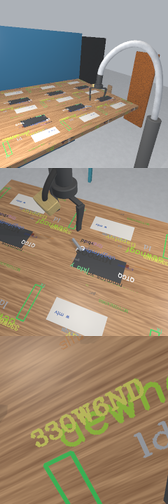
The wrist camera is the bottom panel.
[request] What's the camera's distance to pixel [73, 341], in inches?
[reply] 5.2 inches
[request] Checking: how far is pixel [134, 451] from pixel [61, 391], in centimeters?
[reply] 6.0 centimeters
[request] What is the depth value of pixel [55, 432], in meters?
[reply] 0.146 meters
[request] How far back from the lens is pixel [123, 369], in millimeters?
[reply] 141 millimeters
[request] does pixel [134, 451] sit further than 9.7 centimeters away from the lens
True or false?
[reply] true
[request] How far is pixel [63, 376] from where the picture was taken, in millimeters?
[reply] 137 millimeters
